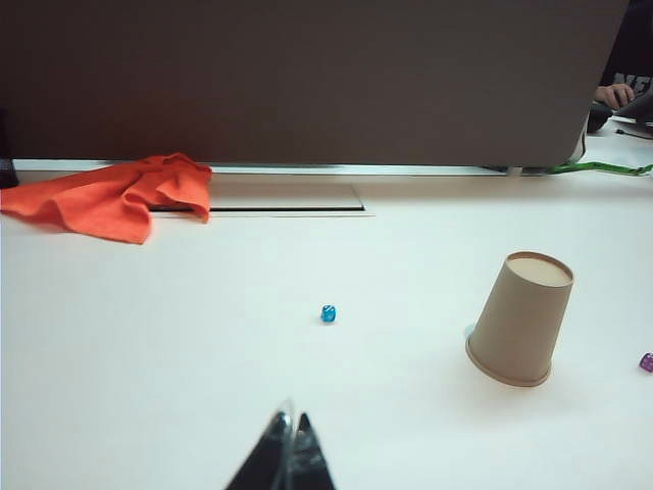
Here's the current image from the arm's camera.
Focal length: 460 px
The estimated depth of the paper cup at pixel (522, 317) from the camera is 36.7 centimeters.
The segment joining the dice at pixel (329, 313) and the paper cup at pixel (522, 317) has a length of 16.8 centimeters.
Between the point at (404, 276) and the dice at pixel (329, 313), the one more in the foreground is the dice at pixel (329, 313).
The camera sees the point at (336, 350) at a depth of 40.4 centimeters.
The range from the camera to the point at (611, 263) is 58.8 centimeters.
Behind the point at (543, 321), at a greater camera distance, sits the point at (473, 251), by 22.1 centimeters.
